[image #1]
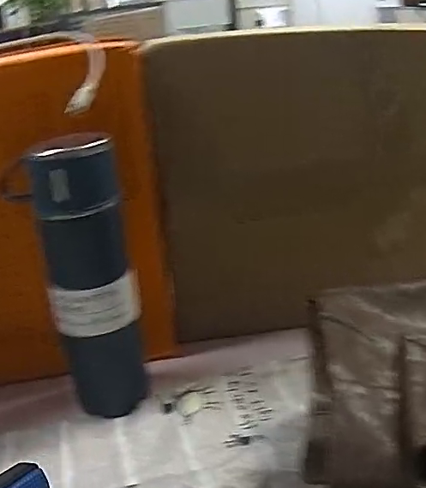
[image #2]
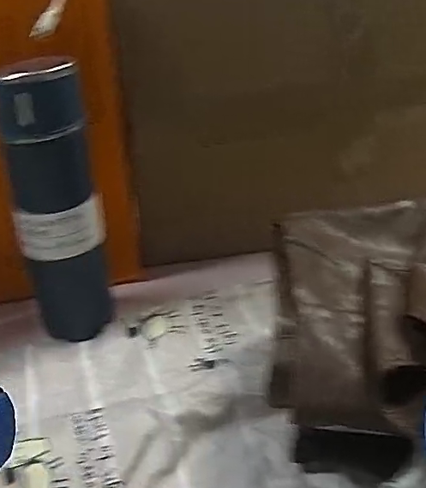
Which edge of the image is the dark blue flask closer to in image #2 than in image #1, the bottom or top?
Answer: top
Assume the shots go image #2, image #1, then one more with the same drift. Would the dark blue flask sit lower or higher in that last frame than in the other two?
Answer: lower
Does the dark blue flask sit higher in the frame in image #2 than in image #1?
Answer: yes
